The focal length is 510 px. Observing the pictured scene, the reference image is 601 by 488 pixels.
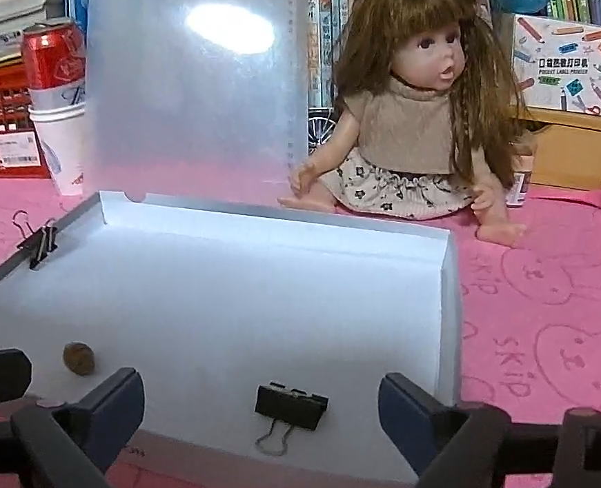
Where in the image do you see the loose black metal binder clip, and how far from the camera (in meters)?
[291, 407], 0.252 meters

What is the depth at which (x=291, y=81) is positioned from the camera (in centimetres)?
47.8

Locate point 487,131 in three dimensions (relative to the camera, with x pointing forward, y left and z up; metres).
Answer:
(0.432, -0.168, 0.101)

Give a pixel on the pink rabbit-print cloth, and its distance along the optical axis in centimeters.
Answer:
(583, 339), 31.5 centimeters

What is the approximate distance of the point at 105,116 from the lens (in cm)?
47.8

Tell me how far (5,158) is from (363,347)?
50.4 centimetres

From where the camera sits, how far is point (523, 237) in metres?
0.440

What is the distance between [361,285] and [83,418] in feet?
0.923

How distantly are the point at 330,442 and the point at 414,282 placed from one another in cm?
15.5

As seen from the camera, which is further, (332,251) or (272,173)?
(272,173)

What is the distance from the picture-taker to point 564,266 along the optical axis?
0.396 meters

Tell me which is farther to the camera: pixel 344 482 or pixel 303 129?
pixel 303 129

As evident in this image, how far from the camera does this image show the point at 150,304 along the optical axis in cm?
33.9

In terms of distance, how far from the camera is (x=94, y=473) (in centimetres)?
6.5

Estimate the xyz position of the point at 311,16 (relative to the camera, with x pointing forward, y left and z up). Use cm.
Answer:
(49.0, -1.4, 23.2)

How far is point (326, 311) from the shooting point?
0.336m

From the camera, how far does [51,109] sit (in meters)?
0.456

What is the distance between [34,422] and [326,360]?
23.0 centimetres

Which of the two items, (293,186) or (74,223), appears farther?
(293,186)
